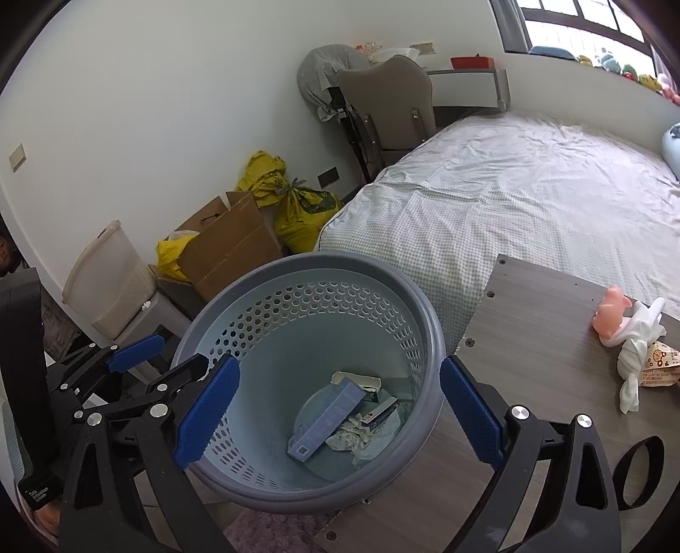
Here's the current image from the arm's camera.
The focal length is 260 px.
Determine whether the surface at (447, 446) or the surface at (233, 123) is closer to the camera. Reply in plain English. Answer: The surface at (447, 446) is closer.
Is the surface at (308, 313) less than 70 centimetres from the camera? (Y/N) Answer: Y
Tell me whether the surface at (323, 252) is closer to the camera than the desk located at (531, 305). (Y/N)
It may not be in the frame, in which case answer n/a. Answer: N
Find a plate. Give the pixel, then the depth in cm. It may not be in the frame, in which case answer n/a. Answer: n/a
